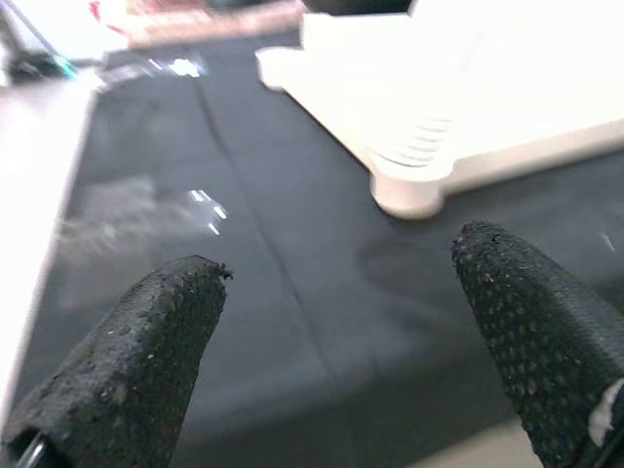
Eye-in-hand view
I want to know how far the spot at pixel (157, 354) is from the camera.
6.5 cm
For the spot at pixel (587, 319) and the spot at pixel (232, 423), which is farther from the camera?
the spot at pixel (232, 423)
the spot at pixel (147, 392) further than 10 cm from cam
no
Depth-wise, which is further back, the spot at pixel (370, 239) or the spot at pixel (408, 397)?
the spot at pixel (370, 239)
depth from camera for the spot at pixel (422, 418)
22.0 cm
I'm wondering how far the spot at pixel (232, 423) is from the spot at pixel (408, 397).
9.1 cm
